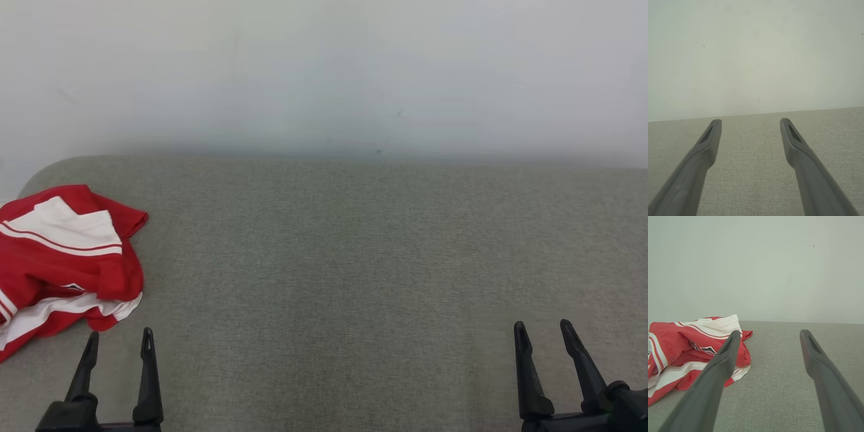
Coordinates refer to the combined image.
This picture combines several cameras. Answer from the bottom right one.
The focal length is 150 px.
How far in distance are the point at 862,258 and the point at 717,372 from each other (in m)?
0.663

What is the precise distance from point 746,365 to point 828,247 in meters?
0.525

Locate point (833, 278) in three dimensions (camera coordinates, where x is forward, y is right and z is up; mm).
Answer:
(554, 309, 184)

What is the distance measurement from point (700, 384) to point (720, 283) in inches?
24.89

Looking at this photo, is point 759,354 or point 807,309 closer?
point 759,354

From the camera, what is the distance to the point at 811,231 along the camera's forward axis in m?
0.516

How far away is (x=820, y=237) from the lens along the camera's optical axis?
0.517 m

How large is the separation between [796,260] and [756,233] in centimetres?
18.1

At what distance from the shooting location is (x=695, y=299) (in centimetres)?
70.1

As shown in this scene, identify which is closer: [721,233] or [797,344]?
[797,344]

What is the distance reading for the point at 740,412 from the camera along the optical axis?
0.215 meters

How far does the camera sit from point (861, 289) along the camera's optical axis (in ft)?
1.800

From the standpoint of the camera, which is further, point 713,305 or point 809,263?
point 713,305

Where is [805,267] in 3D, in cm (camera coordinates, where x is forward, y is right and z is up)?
(56.2, 19.4, 22.4)

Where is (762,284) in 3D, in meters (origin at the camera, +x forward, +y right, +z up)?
(0.618, 0.028, 0.165)

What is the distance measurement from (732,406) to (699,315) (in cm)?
57.9

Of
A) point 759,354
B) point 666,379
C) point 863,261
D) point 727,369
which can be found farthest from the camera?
point 863,261

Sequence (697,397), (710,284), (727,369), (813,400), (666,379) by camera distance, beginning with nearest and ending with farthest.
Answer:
(697,397)
(727,369)
(813,400)
(666,379)
(710,284)

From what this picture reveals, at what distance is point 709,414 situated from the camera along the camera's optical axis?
0.207 ft

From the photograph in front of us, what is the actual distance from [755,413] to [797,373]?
105 millimetres

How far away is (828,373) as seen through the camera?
6.8 cm

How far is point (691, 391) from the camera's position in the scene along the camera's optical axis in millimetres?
63

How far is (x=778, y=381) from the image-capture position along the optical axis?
25.4 cm
